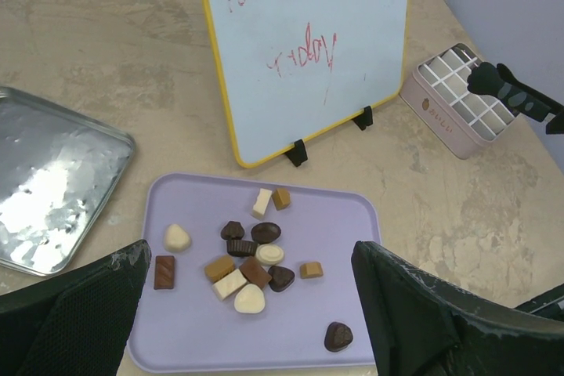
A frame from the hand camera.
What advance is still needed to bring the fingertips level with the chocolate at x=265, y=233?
The chocolate at x=265, y=233 is 15.4 centimetres ahead.
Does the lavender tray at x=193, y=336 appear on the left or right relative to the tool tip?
Confirmed: left.
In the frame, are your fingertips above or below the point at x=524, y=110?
The fingertips appear below the point at x=524, y=110 in the frame.
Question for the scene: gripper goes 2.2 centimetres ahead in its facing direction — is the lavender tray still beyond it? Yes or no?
Yes.
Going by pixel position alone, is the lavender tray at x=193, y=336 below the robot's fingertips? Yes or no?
Yes.
